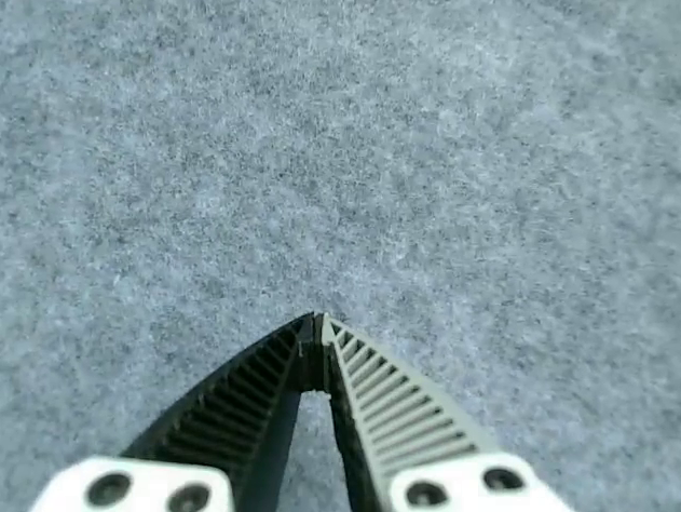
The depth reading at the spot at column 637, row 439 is 5 inches.
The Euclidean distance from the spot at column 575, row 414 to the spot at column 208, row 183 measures 5 inches.
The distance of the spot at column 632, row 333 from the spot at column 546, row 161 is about 2 inches.
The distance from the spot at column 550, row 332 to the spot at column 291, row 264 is 3 inches.
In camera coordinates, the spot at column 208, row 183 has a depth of 5 inches.
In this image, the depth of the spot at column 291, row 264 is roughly 5 inches.
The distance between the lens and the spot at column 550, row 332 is 5 inches.
